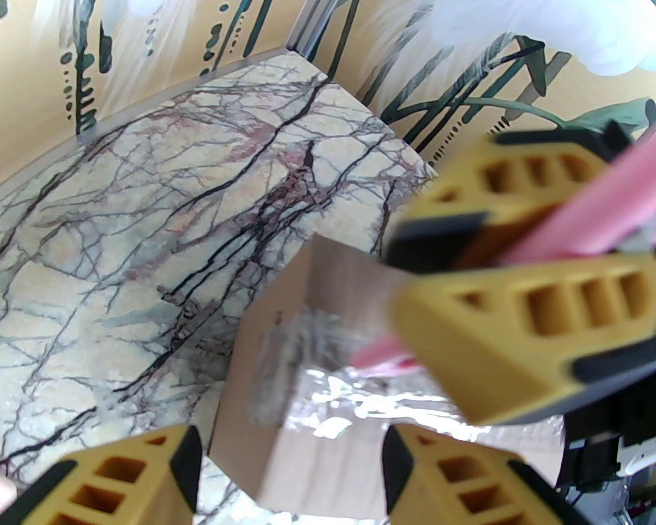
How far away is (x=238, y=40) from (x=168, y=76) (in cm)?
12.6

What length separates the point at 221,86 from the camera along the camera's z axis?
1.440 feet

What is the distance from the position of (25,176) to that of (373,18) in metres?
0.544

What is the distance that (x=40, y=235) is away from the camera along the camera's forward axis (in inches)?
10.33

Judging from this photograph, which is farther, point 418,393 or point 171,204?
point 171,204

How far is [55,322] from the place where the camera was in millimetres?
243

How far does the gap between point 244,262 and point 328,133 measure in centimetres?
23.3

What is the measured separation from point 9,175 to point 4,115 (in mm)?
78

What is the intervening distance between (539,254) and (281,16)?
22.79 inches

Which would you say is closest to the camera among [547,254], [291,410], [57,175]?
[547,254]

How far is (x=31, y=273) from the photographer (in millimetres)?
246

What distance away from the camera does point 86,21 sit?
22.3 cm

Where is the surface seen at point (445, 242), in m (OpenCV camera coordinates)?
(0.025, -0.004, 0.075)

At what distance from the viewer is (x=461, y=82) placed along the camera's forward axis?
19.41 inches

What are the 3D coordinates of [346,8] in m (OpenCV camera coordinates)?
(0.042, -0.421, 0.505)

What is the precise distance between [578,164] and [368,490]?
6.25 inches

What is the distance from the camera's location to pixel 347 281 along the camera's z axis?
0.583 ft

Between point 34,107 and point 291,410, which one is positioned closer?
point 291,410

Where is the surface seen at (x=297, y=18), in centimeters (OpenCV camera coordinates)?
(-4.2, -40.9, 51.6)

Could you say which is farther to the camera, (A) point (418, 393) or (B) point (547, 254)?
(A) point (418, 393)

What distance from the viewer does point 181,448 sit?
0.073 m

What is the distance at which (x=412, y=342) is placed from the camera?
7.4 cm

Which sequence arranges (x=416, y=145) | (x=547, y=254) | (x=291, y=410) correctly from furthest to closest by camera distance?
(x=416, y=145), (x=291, y=410), (x=547, y=254)
